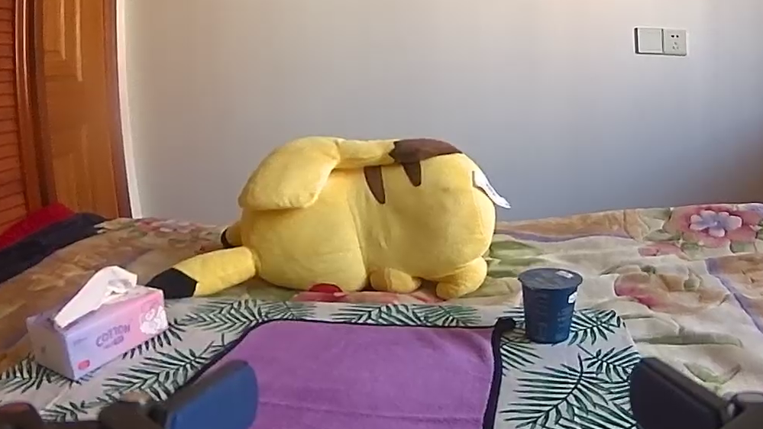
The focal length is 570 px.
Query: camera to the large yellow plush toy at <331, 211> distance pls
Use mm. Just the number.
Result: 781
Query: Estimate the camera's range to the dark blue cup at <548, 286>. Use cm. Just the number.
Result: 56.9
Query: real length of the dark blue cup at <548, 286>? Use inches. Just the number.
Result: 3.1
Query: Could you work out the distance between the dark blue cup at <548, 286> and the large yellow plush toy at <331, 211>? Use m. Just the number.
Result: 0.350
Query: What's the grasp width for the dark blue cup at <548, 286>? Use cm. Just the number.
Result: 5.2
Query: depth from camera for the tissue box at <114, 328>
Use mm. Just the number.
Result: 527
